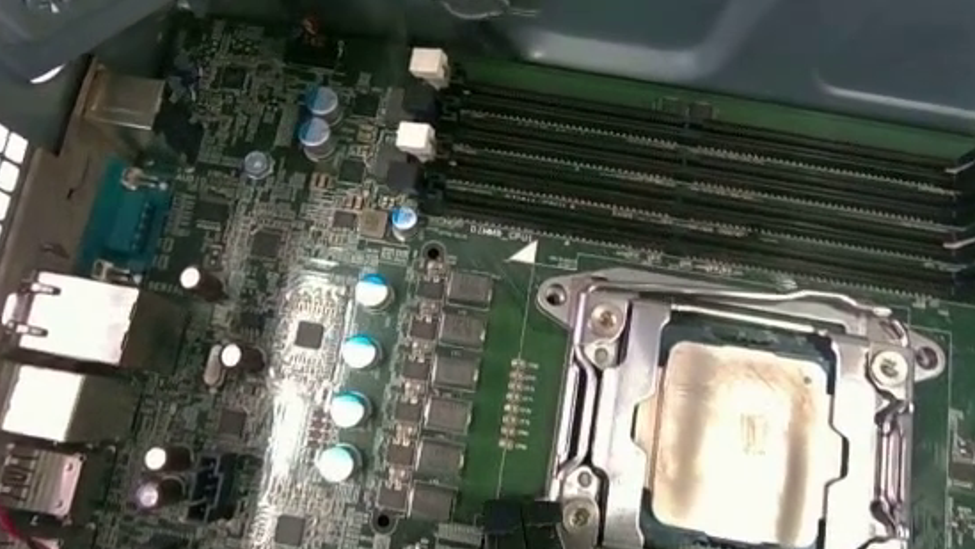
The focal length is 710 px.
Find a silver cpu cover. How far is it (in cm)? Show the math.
Pixel: (732, 446)
Opposite edges: (559, 428), (908, 468)
Size in pixels = √((908 - 559)² + (468 - 428)²) = 351 px
Physical size ≈ 8.3 cm
Distance from the camera = focal length × physical size / size in pixels = 710 × 8.3 / 351 = 16.8 cm
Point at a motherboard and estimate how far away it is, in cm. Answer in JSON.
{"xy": [364, 386], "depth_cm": 17.3}
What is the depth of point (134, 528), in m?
0.163
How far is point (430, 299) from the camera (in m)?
0.177
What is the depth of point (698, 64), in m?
0.185
